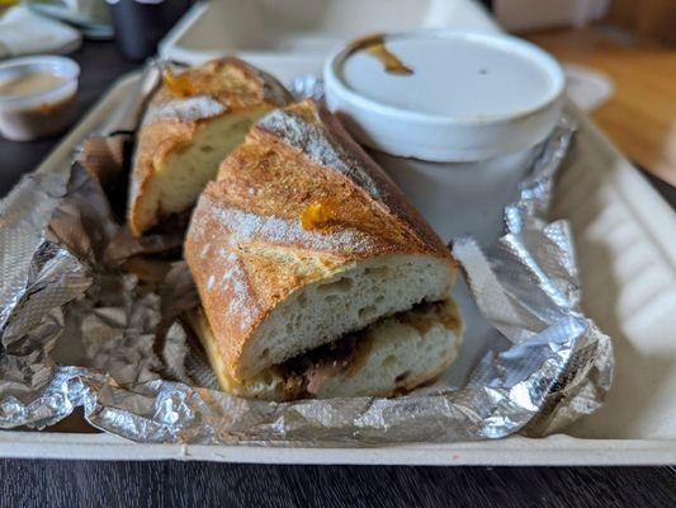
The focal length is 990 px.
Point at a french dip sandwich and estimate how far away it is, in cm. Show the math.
Location: (316, 268)
Endpoints: (242, 144), (390, 395)
Span in pixels = sqrt((390 - 242)**2 + (395 - 144)**2) = 291 px
Real span ~ 9.3 cm
Depth = focal length * real span / span in pixels = 990 * 9.3 / 291 = 31.6 cm
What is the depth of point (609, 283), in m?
0.35
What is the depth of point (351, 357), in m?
0.32
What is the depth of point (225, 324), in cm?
30.9
